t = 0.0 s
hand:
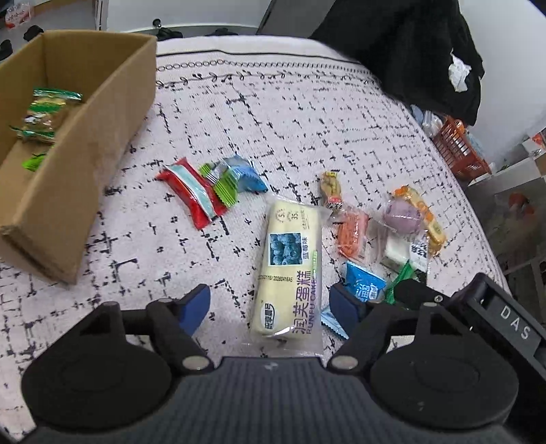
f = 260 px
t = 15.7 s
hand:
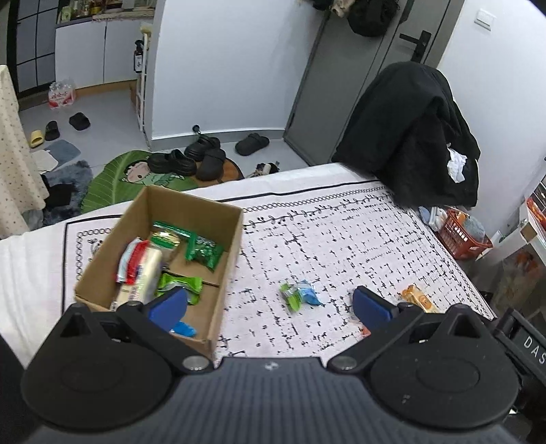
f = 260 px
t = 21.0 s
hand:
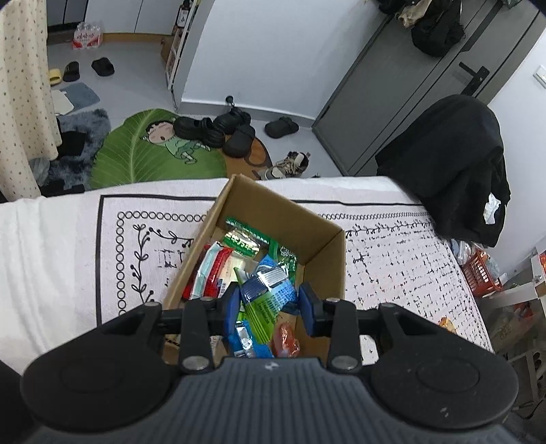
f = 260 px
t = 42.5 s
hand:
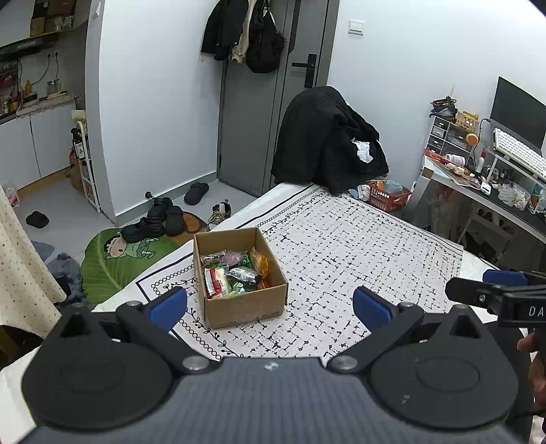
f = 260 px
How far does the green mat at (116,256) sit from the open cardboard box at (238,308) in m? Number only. 1.016
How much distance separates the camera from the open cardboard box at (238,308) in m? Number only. 0.430
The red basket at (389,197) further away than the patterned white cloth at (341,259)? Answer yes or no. yes
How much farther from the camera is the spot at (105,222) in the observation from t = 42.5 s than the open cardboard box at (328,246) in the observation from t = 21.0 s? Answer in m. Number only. 1.023
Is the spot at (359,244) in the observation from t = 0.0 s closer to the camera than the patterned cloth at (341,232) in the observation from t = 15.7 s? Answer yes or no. yes
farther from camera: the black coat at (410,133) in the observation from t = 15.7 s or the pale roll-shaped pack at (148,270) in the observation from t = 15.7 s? black coat
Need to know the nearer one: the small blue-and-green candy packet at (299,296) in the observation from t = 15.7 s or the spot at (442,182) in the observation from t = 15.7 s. small blue-and-green candy packet at (299,296) in the observation from t = 15.7 s
